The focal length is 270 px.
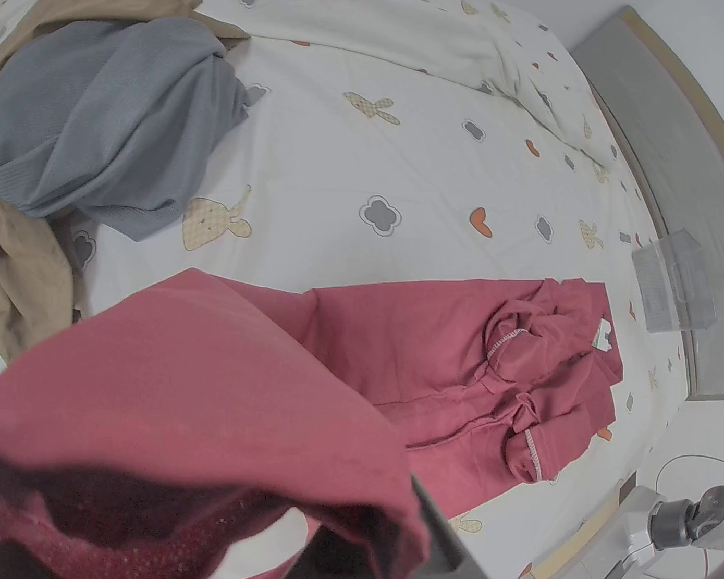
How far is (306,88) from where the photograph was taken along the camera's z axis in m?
0.317

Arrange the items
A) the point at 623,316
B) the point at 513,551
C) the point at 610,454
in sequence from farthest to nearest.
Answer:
the point at 623,316 > the point at 610,454 > the point at 513,551

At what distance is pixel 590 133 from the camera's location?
0.461m

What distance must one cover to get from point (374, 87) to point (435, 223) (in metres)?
0.237

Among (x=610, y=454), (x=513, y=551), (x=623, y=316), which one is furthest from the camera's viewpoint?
(x=623, y=316)

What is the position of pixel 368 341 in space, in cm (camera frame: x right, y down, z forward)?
(0.5, 4.5, 23.4)

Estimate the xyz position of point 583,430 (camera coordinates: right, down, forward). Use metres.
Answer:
(0.273, 0.166, 0.239)

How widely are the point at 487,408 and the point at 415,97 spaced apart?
0.450 metres

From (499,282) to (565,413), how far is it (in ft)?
0.588

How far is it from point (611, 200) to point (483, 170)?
1.514 ft

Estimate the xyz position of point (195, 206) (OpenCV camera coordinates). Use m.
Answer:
(-0.161, -0.084, 0.239)

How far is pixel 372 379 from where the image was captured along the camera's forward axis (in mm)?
226

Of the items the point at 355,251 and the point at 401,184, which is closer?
the point at 355,251

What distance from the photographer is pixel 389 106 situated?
35.3cm

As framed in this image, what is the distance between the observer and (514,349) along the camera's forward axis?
249 mm

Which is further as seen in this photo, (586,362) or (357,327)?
(586,362)

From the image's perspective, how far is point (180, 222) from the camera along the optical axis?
0.232 metres

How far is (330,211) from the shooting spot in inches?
10.94

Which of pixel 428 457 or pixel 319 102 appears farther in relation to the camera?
pixel 319 102

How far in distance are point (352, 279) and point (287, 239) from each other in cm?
7.2

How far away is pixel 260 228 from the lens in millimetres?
250

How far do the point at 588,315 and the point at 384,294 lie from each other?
307 millimetres

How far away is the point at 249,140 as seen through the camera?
0.888 ft
